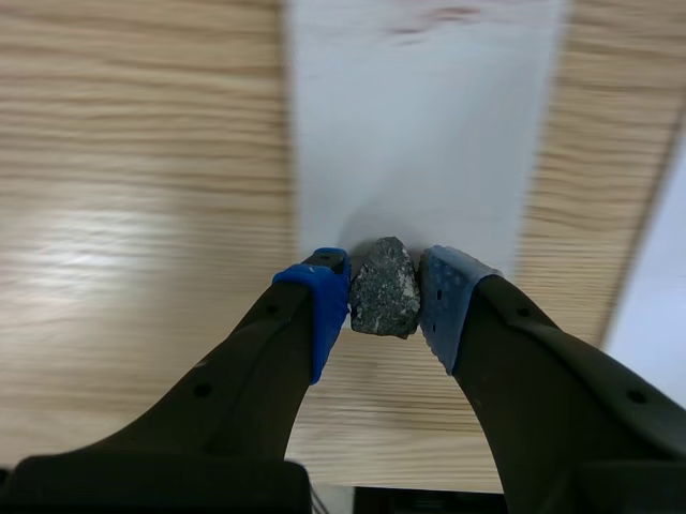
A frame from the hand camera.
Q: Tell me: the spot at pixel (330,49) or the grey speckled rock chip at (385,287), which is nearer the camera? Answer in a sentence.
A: The spot at pixel (330,49) is closest.
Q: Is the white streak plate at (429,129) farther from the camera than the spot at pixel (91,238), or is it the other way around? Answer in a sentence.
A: It's the spot at pixel (91,238).
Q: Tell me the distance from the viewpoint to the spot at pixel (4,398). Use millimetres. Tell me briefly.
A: Somewhere near 165 millimeters.
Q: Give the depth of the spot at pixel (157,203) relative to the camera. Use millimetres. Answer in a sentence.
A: It's about 126 millimeters away.
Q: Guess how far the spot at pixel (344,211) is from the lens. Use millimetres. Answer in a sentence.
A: It's 117 millimeters away.
